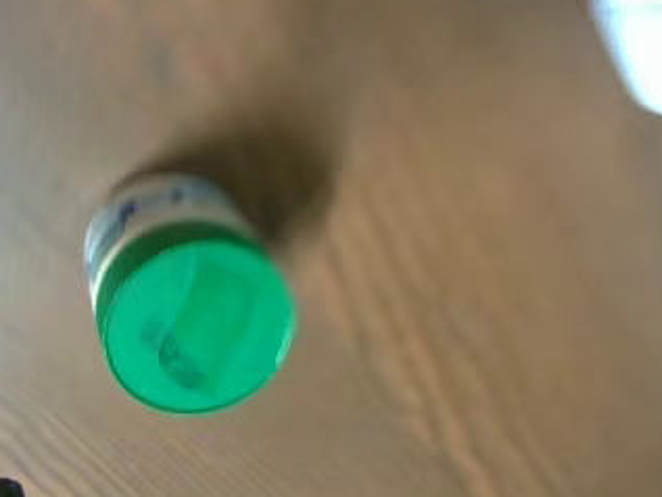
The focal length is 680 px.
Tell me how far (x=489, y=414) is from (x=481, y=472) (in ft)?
0.150

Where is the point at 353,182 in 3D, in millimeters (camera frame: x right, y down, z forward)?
(11, -31, 323)

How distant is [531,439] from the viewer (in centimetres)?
43.6

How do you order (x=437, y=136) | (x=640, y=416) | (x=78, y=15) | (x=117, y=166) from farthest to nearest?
(x=640, y=416), (x=437, y=136), (x=117, y=166), (x=78, y=15)

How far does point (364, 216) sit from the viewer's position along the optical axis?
1.087ft

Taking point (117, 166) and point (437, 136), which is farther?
point (437, 136)

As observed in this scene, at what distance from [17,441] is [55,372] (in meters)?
0.039

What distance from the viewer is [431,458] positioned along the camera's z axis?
408 millimetres

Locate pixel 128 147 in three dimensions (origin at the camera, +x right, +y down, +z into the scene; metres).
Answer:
(-0.082, -0.041, 0.280)

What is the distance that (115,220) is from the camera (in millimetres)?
260

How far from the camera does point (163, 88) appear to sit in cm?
27.7

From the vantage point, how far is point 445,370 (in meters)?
0.387

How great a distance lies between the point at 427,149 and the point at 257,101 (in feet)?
0.287

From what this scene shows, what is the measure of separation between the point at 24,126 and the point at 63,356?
4.01 inches

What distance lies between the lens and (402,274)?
0.352 metres

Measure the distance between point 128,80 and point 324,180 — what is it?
0.314 ft

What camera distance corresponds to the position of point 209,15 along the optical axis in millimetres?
273

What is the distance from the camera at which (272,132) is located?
0.300 metres

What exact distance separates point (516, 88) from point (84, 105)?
7.91 inches

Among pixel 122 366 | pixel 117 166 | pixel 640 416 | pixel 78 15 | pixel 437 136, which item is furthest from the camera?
pixel 640 416

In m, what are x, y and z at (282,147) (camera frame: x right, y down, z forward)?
(-0.021, -0.045, 0.304)

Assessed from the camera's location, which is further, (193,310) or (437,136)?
(437,136)

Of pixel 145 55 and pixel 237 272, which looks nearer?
pixel 237 272
